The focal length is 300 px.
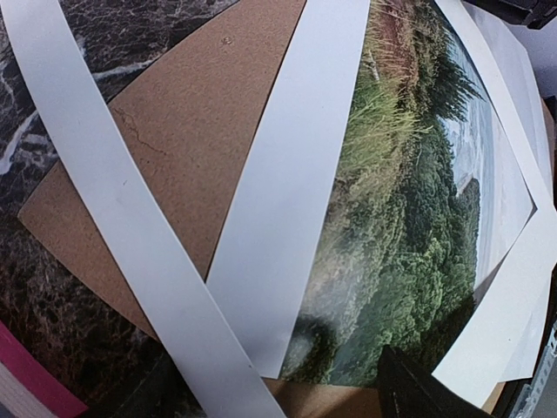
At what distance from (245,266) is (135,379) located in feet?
0.18

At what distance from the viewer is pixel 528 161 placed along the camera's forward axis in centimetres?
19.6

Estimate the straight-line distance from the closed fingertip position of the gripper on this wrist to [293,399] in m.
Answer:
0.03

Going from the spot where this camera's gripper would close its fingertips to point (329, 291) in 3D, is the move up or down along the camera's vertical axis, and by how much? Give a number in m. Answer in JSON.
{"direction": "up", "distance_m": 0.022}

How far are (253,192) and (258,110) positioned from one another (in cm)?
3.4

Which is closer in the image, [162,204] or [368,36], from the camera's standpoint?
[162,204]

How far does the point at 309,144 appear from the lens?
120 mm

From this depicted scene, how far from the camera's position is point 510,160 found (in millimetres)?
181

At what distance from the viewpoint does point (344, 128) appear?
0.13 m

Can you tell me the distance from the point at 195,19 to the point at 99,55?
47mm

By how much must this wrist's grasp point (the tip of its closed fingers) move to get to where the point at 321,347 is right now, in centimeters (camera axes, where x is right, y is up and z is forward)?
(1.8, -0.1, 1.8)

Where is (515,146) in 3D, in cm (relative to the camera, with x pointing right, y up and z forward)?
(20.6, 5.3, 18.9)

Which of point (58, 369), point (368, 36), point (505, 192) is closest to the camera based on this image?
point (58, 369)

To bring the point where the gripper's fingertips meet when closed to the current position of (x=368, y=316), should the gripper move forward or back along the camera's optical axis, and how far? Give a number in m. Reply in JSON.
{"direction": "forward", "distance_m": 0.027}

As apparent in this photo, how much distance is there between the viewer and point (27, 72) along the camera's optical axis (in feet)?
0.29

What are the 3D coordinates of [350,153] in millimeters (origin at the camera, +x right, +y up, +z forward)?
(35, 25, 126)

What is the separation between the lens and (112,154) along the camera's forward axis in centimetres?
9.6

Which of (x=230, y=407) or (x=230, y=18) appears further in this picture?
(x=230, y=18)

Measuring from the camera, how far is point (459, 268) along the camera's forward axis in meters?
0.14

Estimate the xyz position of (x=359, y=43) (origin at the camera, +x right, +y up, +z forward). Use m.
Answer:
(0.048, 0.090, 0.139)

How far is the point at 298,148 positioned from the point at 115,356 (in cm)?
10.7

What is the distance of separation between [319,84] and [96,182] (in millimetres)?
102

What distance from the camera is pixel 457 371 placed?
0.428 feet

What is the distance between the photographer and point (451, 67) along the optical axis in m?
0.17

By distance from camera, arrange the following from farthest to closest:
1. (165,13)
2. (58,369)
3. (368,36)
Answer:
(368,36), (165,13), (58,369)

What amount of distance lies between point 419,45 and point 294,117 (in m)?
0.12
